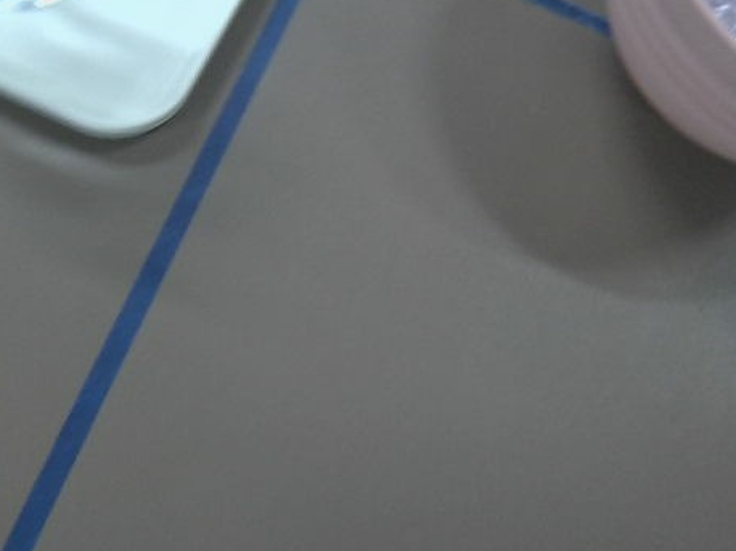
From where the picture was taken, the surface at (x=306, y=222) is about 323 millimetres away.
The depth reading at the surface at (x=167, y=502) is 279 millimetres.
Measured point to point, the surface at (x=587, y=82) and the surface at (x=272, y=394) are 219 millimetres apart.
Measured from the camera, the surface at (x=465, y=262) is 334 millimetres away.
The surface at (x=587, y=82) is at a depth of 376 millimetres.
